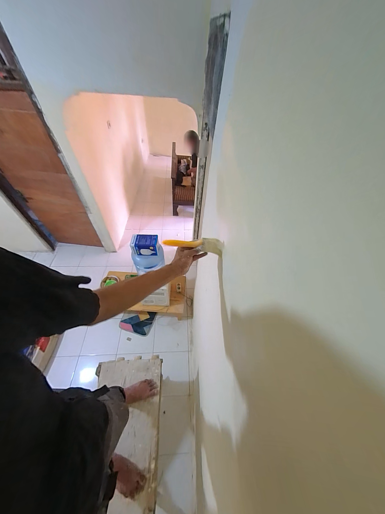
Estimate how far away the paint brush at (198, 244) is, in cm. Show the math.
Edge pixels: (163, 240), (222, 251)
Real span across the view ≈ 20.3 cm
Span in the image = √((222 − 163)² + (251 − 240)²) = 60 px
Focal length ≈ 180 px
Distance = focal length × real span ÷ span in the image = 180 × 20.3 ÷ 60 = 60.9 cm
